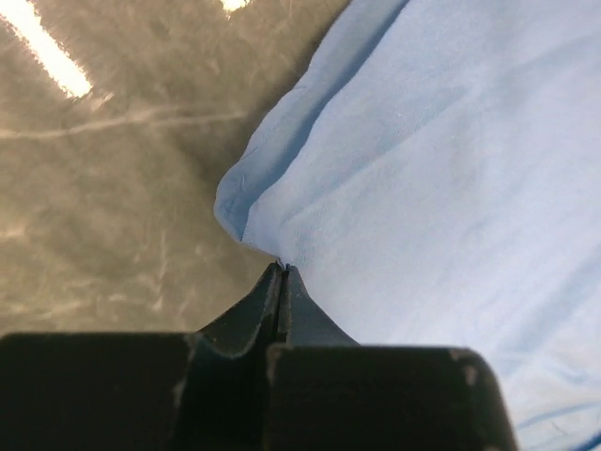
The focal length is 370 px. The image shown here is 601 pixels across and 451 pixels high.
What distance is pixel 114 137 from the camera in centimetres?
13.6

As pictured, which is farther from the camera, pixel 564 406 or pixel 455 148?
pixel 564 406

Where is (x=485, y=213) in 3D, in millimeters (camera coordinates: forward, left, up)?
(215, -110, 8)

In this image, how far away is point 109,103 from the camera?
13.0cm

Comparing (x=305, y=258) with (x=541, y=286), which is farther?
(x=541, y=286)

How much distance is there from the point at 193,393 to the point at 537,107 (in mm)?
217

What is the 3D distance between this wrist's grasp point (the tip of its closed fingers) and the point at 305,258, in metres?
0.041

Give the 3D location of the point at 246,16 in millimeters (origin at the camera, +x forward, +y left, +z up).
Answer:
(129, 19, 75)

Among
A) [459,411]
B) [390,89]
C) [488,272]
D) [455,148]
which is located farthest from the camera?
[488,272]

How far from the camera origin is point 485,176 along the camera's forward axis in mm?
200

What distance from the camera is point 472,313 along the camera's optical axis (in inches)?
10.20

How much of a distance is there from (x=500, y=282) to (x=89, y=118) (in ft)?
0.848

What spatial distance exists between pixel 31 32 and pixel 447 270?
228mm

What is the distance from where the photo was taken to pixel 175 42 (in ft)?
0.416

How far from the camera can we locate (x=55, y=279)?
15.7 cm

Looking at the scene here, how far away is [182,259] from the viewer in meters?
0.171

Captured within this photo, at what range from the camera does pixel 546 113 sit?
19.1 centimetres

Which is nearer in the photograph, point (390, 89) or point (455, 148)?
point (390, 89)

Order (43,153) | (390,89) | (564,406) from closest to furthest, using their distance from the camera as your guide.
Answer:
(43,153) < (390,89) < (564,406)

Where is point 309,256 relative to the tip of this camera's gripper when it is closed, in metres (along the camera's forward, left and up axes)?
(0.041, -0.011, 0.003)

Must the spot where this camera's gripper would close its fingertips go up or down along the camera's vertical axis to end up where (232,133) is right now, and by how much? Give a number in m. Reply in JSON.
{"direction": "up", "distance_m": 0.056}

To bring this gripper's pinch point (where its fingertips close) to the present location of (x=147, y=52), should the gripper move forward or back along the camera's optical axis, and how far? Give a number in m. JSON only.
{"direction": "back", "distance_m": 0.024}

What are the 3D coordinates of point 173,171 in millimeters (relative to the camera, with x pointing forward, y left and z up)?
(149, 51, 23)

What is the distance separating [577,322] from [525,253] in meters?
0.119

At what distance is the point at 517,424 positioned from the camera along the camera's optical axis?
381mm

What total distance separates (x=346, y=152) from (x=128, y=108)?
0.300 feet
